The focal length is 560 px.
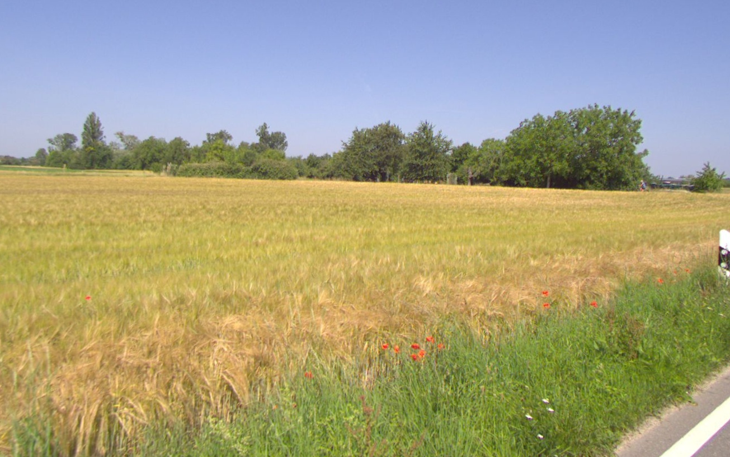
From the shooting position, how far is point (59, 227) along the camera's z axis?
42.3 feet

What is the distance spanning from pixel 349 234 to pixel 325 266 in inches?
207

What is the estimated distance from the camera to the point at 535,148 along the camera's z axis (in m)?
72.6

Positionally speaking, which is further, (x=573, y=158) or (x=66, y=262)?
(x=573, y=158)

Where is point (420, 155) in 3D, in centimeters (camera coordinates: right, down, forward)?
(743, -944, 7578)

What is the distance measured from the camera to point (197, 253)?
10376 millimetres

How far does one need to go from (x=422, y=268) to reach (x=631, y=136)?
6643 cm

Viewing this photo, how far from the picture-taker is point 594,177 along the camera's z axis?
69.5 m

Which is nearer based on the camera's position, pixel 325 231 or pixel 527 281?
pixel 527 281

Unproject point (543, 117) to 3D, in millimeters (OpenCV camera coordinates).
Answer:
(21910, -13214, 70425)

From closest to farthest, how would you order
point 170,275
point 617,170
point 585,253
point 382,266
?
point 170,275 → point 382,266 → point 585,253 → point 617,170

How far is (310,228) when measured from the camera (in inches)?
619

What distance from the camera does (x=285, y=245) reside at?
11.8 metres

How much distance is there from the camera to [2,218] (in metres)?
14.1

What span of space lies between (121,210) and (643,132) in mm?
64598

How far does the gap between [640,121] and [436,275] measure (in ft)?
228

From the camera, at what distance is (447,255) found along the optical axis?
1085cm

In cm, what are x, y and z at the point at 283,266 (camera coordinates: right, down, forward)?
(-134, 60, 904)

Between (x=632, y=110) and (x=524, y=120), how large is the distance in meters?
12.1

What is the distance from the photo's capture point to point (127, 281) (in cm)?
774

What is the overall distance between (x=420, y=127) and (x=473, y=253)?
217 feet

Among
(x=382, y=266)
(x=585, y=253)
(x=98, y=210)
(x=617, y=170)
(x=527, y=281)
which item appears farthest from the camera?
(x=617, y=170)
